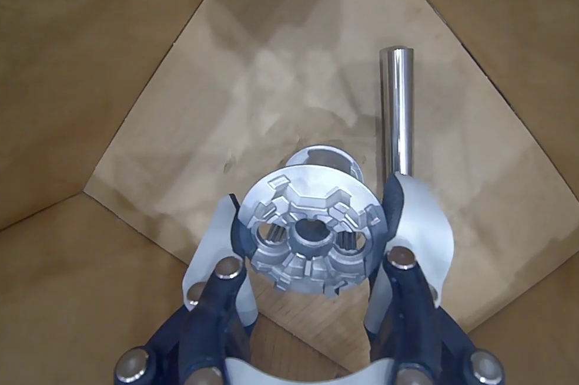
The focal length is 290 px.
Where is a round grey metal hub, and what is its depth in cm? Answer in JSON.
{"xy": [342, 240], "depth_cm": 11.4}
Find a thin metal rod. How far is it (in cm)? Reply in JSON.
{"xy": [397, 61], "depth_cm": 15.5}
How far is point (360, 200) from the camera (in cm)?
10.6
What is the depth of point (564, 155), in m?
0.167
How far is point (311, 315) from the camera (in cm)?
22.8
